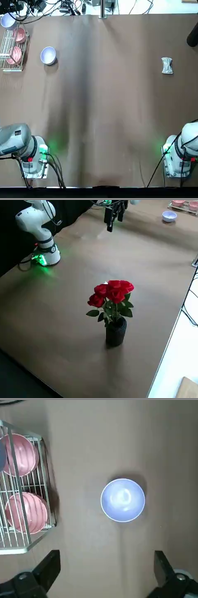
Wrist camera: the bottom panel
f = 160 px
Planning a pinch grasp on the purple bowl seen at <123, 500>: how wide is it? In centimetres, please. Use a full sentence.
Measured across, the purple bowl seen at <123, 500> comes to 13.7 cm.

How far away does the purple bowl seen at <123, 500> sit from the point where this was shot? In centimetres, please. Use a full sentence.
The estimated depth of the purple bowl seen at <123, 500> from the camera is 52.9 cm.

